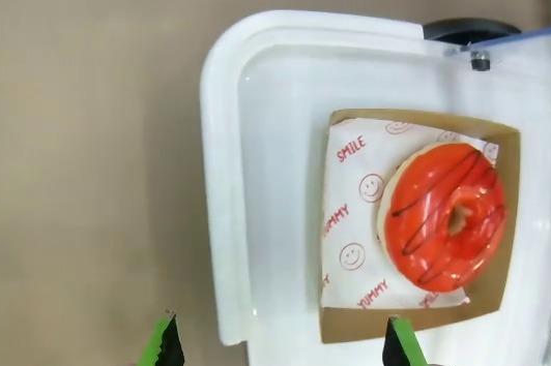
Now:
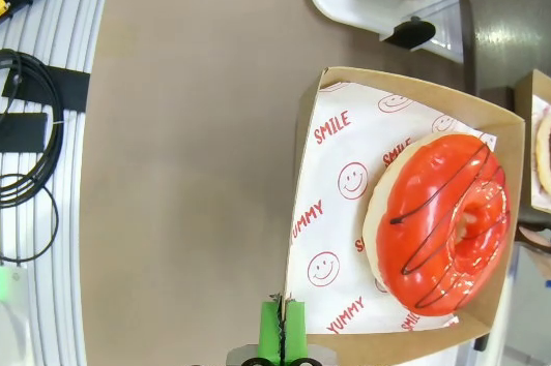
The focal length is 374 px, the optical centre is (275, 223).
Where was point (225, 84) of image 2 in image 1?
[45, 45]
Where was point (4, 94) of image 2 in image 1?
out of view
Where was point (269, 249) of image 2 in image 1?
hidden
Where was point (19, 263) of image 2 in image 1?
out of view
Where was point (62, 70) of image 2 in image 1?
out of view
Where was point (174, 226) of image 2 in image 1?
[12, 322]
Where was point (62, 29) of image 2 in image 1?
out of view
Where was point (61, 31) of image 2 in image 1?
out of view
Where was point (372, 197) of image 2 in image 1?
moved
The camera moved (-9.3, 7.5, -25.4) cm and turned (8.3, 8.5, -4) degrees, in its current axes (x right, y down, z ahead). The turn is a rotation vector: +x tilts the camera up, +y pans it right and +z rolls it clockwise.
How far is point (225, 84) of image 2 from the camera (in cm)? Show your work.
In image 1: (45, 45)
Lens distortion: too large to triangulate
Depth by eye ≈ 41.8 cm
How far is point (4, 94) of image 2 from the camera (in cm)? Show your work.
In image 1: out of view, so can't triangulate
Depth by eye ≈ 43.1 cm
